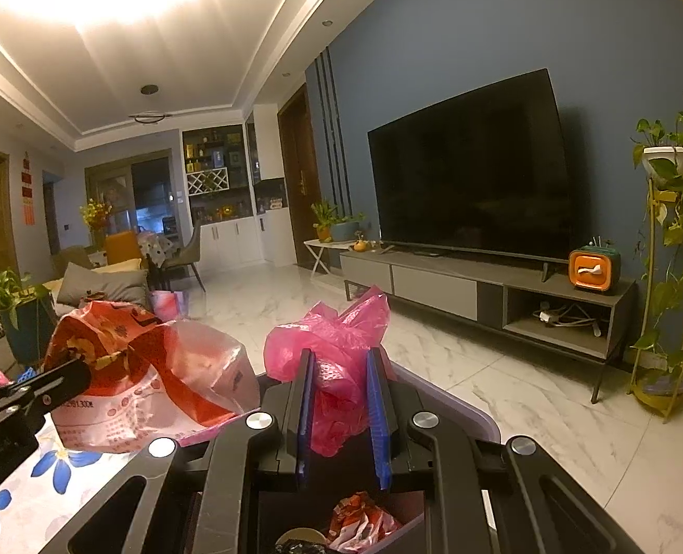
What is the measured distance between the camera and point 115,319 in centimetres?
16.6

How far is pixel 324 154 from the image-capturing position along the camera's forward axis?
326.0 centimetres

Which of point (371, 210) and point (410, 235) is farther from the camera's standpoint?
point (371, 210)

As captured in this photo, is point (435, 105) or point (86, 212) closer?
point (435, 105)

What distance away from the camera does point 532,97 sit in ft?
3.38

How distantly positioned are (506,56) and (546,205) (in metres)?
0.81

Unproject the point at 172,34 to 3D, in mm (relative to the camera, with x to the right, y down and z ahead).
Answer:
(-1557, -2268, 2038)

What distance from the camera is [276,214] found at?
15.203 feet

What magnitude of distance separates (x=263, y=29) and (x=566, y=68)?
108.59 inches

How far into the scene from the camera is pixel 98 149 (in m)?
3.74

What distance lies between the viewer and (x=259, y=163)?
14.398 ft

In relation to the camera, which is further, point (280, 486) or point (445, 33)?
point (445, 33)

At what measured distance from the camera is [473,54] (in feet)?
4.48

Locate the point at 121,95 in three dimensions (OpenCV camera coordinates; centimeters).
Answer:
(-270.3, -226.4, 281.2)

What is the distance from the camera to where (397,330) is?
1.84m

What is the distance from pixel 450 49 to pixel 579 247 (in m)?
1.33

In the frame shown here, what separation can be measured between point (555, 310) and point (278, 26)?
321.6 cm

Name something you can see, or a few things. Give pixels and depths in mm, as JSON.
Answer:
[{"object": "red-and-white wrapper", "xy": [362, 519], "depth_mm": 295}, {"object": "large TV", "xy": [472, 186], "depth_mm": 1520}, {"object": "grey trash bin", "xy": [451, 400], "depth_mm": 239}, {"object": "TV stand", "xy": [488, 285], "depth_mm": 1273}, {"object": "pink plastic bag", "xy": [332, 337], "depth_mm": 127}, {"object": "red-and-white bag", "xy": [150, 373], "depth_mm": 155}]
